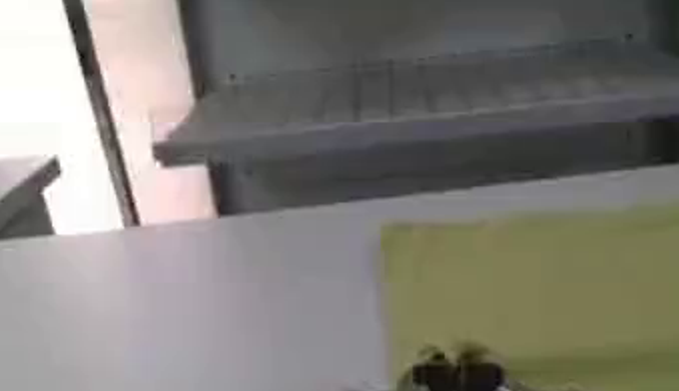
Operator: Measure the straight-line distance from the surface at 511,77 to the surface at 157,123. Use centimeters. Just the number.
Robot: 59.9
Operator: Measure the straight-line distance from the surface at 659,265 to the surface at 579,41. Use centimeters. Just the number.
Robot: 103.1
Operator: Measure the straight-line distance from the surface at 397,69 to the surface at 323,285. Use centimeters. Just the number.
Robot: 93.2
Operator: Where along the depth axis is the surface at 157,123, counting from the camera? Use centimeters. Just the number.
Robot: 109.0
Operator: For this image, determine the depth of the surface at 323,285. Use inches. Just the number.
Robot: 16.2
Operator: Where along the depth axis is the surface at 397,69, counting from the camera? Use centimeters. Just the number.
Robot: 128.4
